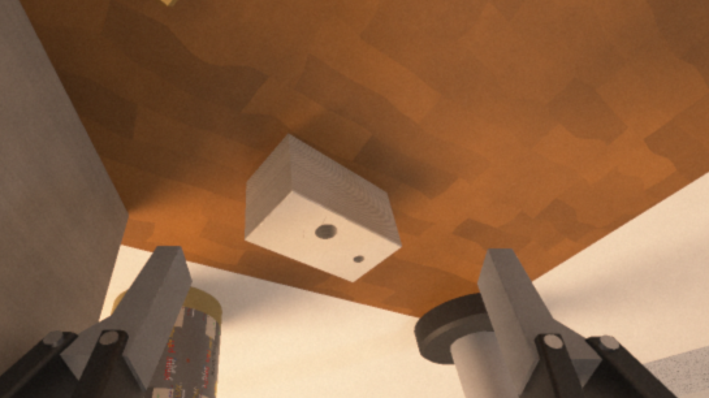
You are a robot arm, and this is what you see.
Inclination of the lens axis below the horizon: 44 degrees
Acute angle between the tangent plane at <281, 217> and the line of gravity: 90 degrees
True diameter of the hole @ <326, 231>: 10 mm
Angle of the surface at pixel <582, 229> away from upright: 90 degrees
